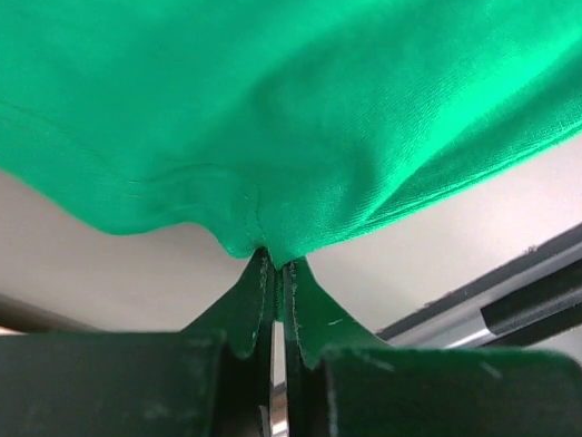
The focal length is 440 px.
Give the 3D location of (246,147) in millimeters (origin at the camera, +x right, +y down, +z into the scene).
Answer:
(-15, -23, 141)

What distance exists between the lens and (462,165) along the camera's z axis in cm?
14.0

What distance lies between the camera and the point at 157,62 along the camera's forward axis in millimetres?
123

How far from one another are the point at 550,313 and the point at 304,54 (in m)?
0.181

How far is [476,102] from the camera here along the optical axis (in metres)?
0.128

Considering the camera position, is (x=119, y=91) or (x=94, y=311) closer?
(x=119, y=91)

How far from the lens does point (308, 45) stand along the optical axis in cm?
11.9

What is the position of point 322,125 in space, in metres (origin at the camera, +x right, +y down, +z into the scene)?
(0.009, -0.028, 0.132)

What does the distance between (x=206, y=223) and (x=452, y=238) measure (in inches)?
3.82

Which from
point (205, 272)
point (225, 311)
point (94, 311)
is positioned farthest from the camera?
point (94, 311)

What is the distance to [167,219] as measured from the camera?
16.2cm

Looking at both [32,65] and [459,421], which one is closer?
[459,421]

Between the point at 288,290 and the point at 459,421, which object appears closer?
the point at 459,421

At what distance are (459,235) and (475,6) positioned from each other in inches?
3.59

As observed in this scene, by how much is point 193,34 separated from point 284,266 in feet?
0.227

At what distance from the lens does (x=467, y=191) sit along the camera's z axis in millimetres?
157

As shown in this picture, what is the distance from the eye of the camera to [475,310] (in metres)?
0.223

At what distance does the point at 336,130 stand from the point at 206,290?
0.105 m

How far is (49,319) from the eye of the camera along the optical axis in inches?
8.59

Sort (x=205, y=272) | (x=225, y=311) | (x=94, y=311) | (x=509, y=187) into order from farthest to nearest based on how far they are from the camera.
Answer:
(x=94, y=311)
(x=205, y=272)
(x=509, y=187)
(x=225, y=311)

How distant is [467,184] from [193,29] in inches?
3.85

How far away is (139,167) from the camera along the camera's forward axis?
0.148m

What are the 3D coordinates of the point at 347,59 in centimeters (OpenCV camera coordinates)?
(1.6, -4.4, 12.0)
